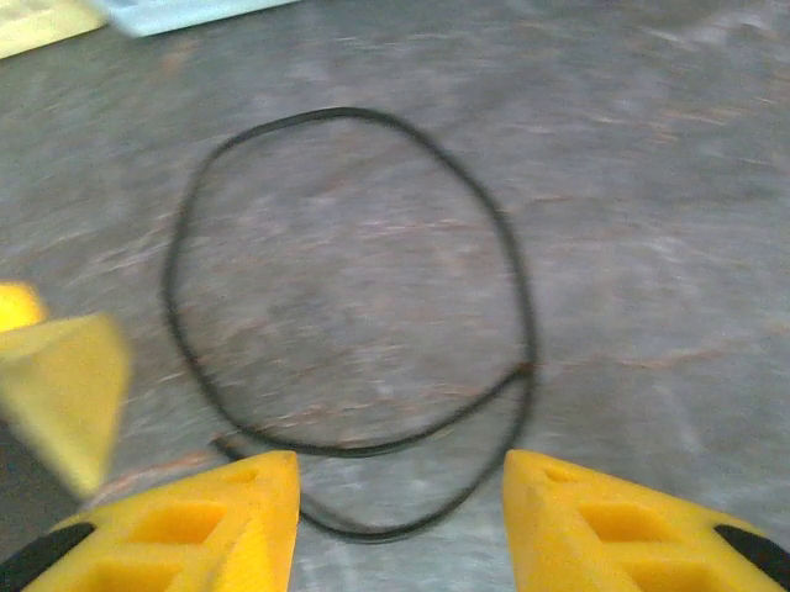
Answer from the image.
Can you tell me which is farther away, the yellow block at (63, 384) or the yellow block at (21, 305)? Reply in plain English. Between the yellow block at (63, 384) and the yellow block at (21, 305), the greater distance from the camera belongs to the yellow block at (21, 305).
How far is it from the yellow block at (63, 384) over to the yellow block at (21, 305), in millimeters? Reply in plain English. Taking depth into account, the yellow block at (63, 384) and the yellow block at (21, 305) are 81 mm apart.
